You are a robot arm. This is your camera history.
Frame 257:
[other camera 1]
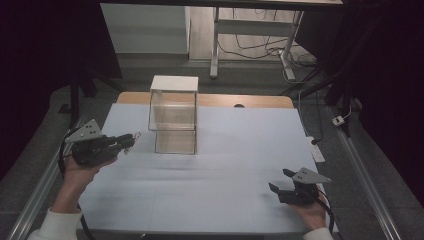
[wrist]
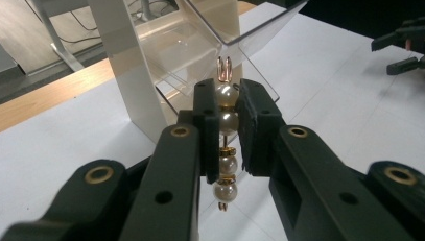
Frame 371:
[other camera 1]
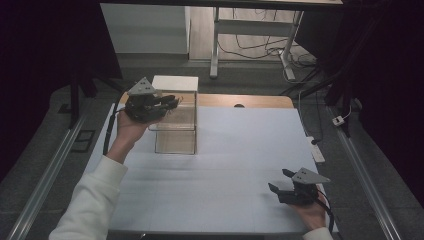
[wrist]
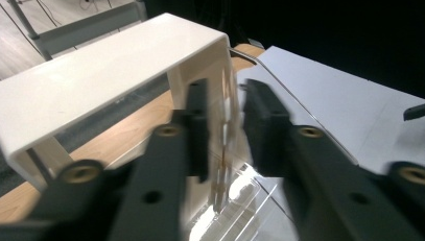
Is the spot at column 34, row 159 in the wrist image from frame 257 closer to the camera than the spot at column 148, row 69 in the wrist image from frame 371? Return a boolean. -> false
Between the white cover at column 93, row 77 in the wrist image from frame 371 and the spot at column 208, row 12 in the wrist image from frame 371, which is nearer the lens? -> white cover at column 93, row 77 in the wrist image from frame 371
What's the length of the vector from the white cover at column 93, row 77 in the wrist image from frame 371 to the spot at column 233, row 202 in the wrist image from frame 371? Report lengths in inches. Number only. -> 10
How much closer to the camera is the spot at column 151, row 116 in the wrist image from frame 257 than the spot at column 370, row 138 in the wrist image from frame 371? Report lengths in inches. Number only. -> 5
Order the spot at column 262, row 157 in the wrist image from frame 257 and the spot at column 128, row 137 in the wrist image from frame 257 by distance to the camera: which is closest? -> spot at column 262, row 157 in the wrist image from frame 257
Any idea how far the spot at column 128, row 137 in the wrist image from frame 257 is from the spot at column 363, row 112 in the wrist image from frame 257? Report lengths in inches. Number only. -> 15
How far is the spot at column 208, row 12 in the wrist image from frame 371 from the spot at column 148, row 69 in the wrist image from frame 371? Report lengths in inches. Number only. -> 66
